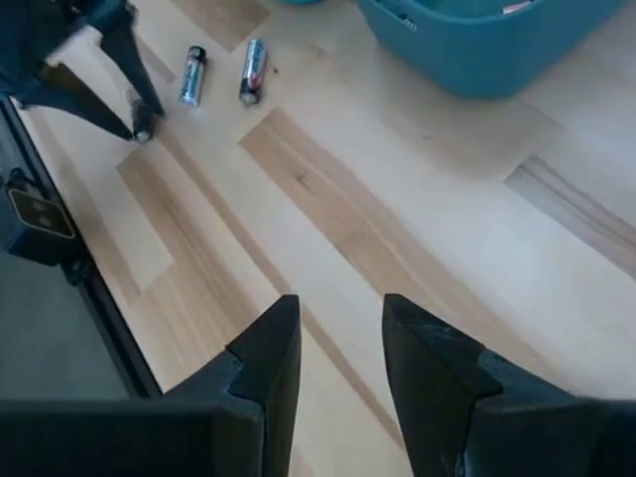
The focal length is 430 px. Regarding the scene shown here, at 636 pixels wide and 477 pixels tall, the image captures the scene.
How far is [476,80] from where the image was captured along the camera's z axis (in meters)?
0.229

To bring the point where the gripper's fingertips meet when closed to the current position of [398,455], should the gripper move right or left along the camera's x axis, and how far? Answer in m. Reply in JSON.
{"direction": "right", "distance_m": 0.035}

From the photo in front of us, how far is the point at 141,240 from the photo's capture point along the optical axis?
310mm

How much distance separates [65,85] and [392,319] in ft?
1.027

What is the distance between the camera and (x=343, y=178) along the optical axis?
0.271 m

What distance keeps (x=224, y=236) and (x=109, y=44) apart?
0.153 metres

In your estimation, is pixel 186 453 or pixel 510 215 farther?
pixel 510 215

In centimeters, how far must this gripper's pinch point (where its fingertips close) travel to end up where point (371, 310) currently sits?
13.3

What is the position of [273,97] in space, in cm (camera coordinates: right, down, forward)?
(-3.3, -10.2, 31.2)

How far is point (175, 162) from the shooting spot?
32.4 cm

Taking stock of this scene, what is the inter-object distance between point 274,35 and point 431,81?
0.133 meters

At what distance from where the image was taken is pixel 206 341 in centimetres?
26.6

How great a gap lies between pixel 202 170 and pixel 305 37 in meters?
0.125

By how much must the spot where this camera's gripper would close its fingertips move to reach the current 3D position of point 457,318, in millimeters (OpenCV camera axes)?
(66, 21, 114)

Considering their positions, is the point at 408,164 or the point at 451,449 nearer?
the point at 451,449

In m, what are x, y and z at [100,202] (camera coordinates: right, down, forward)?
(-0.176, -0.029, 0.338)

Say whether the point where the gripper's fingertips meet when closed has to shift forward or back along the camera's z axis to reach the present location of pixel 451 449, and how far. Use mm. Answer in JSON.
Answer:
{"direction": "back", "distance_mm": 41}

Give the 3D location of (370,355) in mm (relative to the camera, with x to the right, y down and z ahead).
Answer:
(27, 62, 231)

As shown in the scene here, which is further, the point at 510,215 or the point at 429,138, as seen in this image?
the point at 429,138

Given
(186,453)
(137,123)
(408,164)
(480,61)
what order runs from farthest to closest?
(137,123) > (408,164) > (480,61) > (186,453)

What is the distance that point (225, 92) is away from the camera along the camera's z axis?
0.330 meters

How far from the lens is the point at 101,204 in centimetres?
33.6

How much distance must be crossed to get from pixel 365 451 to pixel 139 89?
0.944ft

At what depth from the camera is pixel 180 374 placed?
0.868 feet

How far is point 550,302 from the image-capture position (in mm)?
212

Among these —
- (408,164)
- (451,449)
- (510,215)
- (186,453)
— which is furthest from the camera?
(408,164)

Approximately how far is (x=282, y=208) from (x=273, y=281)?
4.8 cm
